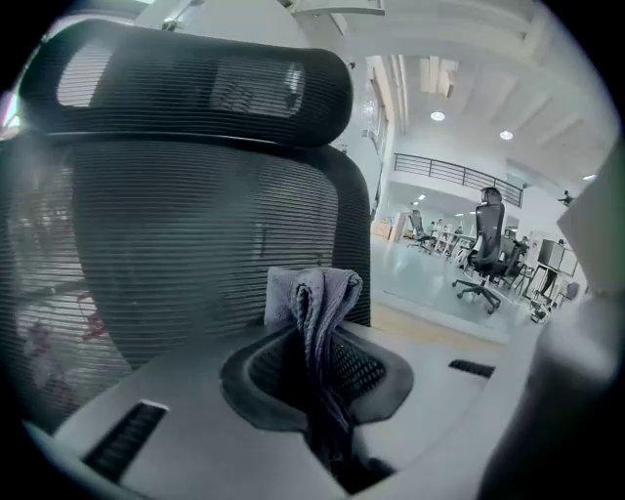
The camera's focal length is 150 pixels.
The cloth located at (x=317, y=294) is how far from the camera? No need to be exact.
9cm

Distance between the surface at (x=218, y=292) and the cloth located at (x=317, y=294) please
No need to be exact.
9cm

What depth would a depth sensor at the camera report for the surface at (x=295, y=146)? No need to be exact.
15cm

Now determine: the surface at (x=438, y=188) or the surface at (x=253, y=234), which is farther from the camera?
the surface at (x=438, y=188)

Which one is less deep in the scene, the surface at (x=219, y=130) or the surface at (x=334, y=343)?
the surface at (x=334, y=343)

Let me check the distance from the surface at (x=334, y=343) to the surface at (x=438, y=188). No need to be exact.
751cm

Which one is closer up, the surface at (x=407, y=135) or the surface at (x=218, y=292)?
the surface at (x=218, y=292)

